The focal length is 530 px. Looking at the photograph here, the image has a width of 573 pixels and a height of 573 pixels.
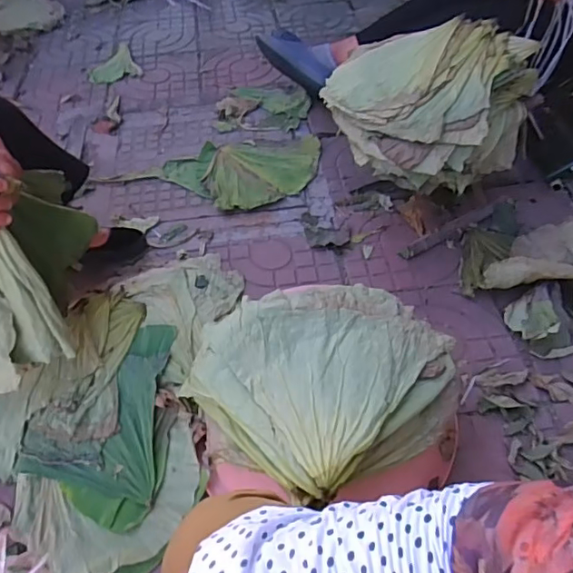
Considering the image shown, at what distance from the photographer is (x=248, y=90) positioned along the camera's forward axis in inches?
71.39

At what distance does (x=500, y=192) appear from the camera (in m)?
1.404

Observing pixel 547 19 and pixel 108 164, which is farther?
pixel 108 164

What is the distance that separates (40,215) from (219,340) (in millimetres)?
384

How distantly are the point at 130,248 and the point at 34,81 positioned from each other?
3.478 ft

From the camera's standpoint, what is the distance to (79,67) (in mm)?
2005

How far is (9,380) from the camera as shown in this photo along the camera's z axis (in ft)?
2.780

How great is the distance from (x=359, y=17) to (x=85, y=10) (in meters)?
1.207

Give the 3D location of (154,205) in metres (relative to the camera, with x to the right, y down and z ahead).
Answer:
(-0.362, -0.222, 1.458)

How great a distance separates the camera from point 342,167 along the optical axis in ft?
4.896

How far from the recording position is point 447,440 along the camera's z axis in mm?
919

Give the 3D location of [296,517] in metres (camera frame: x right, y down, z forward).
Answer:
(0.007, 0.165, 0.375)

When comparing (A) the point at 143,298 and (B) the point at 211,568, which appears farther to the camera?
(A) the point at 143,298

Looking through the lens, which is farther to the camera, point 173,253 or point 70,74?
point 70,74

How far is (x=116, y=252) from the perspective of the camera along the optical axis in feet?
4.310

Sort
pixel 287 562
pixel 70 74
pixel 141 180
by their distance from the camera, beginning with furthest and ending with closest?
pixel 70 74, pixel 141 180, pixel 287 562

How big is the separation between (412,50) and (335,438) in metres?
0.837

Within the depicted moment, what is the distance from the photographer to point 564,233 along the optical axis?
1121 millimetres

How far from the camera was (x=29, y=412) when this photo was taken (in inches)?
37.79

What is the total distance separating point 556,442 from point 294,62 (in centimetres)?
125.9

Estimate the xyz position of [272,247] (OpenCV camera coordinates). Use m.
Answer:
(-0.033, -0.096, 1.296)

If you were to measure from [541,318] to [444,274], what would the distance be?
0.778 ft

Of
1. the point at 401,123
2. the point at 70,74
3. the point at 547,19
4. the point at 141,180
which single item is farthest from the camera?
the point at 70,74
